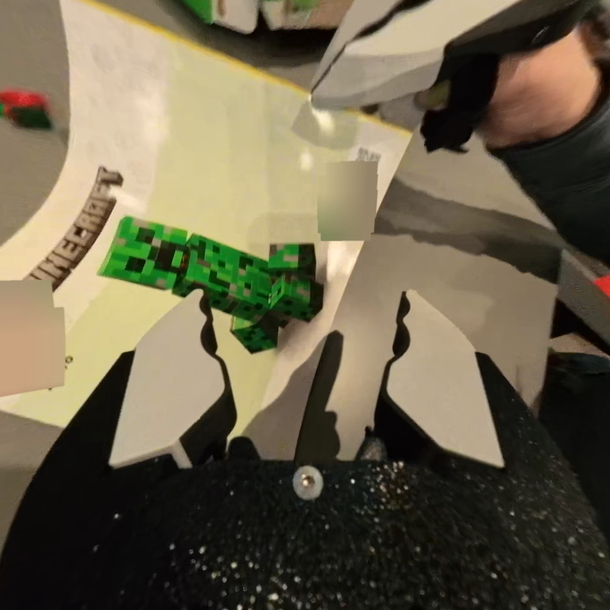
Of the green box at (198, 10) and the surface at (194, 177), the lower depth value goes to the surface at (194, 177).
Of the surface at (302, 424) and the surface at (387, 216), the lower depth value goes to the surface at (302, 424).
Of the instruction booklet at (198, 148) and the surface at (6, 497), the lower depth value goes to the surface at (6, 497).
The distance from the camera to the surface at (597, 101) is 6.2in.
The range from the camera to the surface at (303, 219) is 6.4in.
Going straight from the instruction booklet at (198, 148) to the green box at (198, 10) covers 8.9in.
